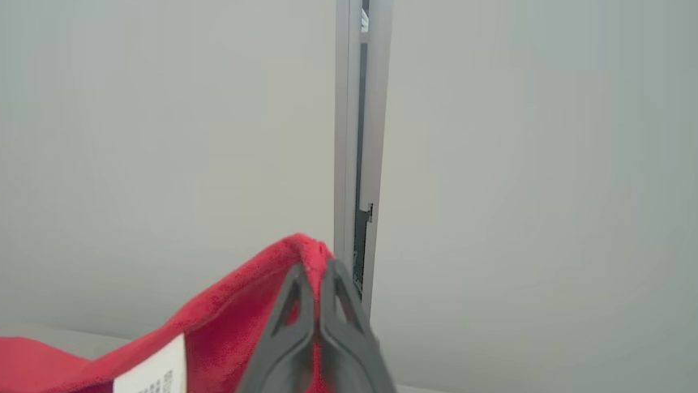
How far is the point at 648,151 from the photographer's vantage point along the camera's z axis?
1.877ft

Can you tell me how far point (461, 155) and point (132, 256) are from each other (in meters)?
0.635

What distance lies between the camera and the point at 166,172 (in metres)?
0.688

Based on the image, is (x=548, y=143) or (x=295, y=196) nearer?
(x=548, y=143)

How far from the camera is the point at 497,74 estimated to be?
577 millimetres

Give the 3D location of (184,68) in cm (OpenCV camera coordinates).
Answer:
(-26.0, -20.1, 63.1)

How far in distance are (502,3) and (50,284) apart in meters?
0.984

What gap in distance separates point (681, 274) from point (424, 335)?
0.395 metres

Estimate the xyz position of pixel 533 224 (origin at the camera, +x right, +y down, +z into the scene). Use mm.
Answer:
(276, 45, 628)

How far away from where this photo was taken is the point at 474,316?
0.692 meters

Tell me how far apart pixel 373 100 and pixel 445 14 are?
14.3 centimetres

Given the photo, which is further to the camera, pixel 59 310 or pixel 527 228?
pixel 59 310

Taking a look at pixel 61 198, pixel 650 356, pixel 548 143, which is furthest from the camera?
pixel 61 198

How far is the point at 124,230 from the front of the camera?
735 millimetres

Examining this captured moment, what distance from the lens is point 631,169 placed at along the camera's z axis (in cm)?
58.3

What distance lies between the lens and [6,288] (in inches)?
32.51

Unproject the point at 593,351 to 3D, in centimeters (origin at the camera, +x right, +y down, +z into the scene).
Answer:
(40.5, 25.8, 67.2)

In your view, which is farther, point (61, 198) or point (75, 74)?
point (61, 198)

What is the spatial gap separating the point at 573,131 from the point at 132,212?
735mm

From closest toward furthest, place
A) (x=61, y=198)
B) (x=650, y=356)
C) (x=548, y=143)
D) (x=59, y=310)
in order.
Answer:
(x=548, y=143)
(x=650, y=356)
(x=61, y=198)
(x=59, y=310)

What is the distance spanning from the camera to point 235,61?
0.619m

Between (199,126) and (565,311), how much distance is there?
669 millimetres

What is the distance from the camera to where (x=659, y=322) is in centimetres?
63.9
